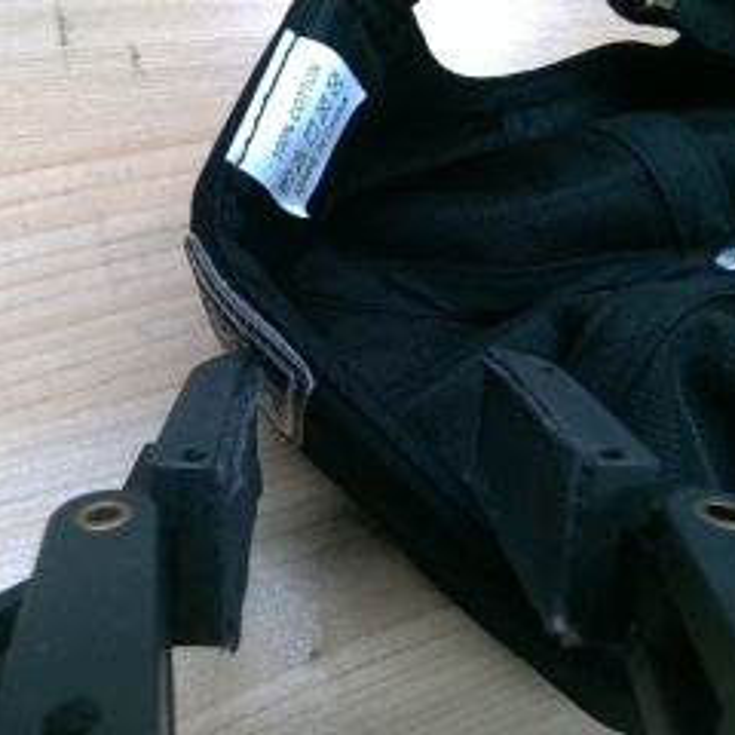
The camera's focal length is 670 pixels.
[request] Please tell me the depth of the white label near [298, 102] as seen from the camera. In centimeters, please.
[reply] 11.1
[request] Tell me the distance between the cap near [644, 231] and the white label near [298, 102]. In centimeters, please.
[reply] 9.1
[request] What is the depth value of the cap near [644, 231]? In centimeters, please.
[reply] 15.3
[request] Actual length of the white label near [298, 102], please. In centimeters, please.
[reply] 2.6
